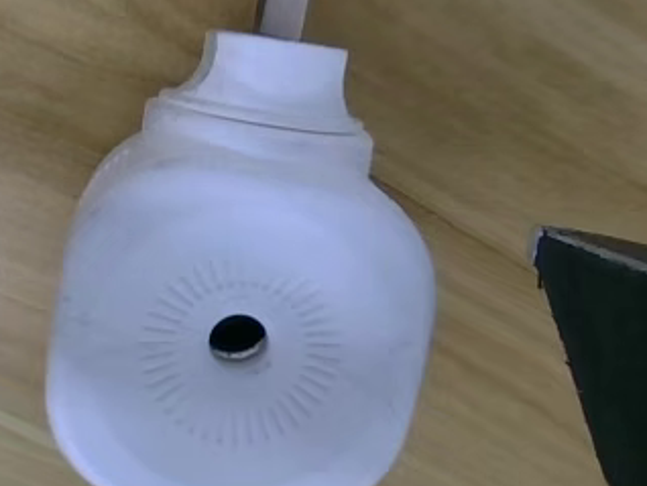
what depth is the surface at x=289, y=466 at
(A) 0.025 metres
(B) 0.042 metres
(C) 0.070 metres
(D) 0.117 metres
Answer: D
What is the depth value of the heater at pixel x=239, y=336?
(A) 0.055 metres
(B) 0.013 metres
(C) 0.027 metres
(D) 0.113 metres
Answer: D
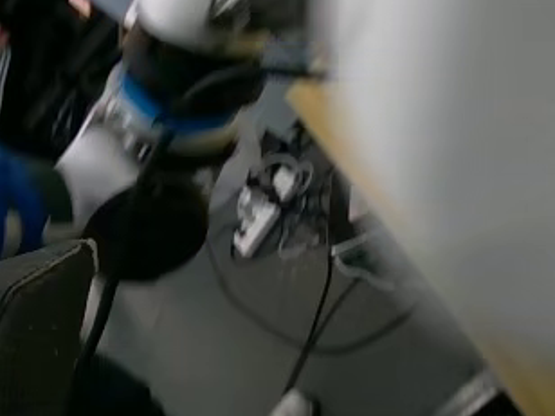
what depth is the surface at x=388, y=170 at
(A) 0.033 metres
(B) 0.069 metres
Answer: B
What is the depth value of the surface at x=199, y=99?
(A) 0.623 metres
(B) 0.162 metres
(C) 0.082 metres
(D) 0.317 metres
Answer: D
